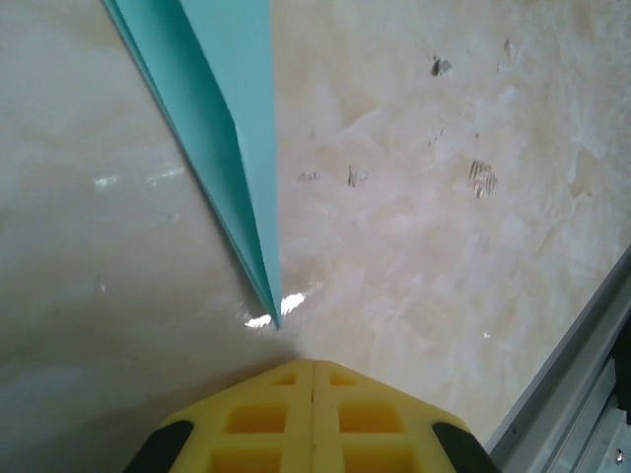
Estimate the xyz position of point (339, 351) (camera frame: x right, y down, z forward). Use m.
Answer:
(0.008, 0.030, 0.103)

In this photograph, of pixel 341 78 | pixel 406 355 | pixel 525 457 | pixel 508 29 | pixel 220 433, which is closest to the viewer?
pixel 220 433

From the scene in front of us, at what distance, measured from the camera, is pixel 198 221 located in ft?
0.255

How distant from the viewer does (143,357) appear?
0.072 m

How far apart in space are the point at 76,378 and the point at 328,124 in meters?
0.076

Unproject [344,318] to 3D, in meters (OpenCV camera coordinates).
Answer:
(0.009, 0.021, 0.104)

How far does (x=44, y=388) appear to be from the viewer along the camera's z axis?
6.3 centimetres

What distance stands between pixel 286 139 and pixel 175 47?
0.030 meters

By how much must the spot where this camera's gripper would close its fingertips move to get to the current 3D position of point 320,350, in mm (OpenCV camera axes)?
(2, -6, 6)

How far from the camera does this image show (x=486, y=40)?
141 millimetres

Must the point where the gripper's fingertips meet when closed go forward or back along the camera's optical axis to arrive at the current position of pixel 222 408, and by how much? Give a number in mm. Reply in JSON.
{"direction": "back", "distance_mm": 25}

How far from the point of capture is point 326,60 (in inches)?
3.77

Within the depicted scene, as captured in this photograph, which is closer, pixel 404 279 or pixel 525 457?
pixel 404 279

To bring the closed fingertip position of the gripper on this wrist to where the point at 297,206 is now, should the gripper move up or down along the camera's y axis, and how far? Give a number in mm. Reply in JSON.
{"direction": "up", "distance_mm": 42}

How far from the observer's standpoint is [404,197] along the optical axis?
117 millimetres

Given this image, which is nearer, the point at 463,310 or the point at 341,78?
the point at 341,78

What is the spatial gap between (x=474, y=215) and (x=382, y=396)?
91 mm

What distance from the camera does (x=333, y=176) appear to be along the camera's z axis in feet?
0.325

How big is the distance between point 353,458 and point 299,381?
23 millimetres

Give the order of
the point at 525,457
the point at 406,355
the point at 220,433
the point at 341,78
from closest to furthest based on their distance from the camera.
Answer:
the point at 220,433
the point at 341,78
the point at 406,355
the point at 525,457

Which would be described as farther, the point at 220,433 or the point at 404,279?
the point at 404,279

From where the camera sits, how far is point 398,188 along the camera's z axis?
0.115 m

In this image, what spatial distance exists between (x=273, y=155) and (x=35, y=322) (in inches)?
2.13

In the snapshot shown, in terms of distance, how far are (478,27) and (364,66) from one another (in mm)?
64

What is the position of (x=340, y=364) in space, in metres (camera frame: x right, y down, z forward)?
(0.008, 0.033, 0.104)

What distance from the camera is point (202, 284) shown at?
0.079 meters

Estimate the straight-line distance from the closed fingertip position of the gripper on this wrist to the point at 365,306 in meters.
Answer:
0.026
